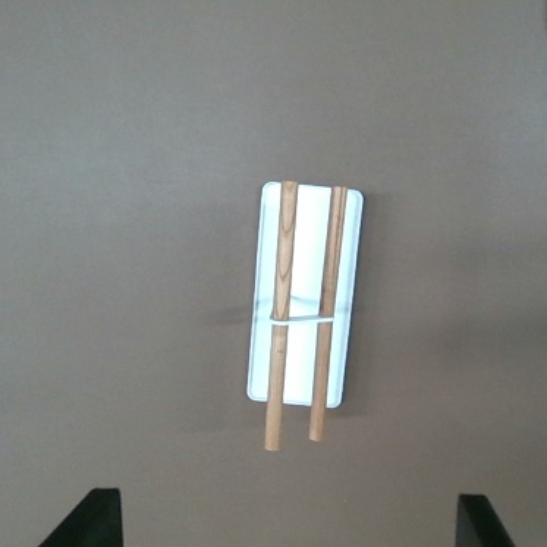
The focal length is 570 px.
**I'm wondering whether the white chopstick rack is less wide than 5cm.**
Nope.

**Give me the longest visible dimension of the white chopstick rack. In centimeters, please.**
Probably 22.6cm.

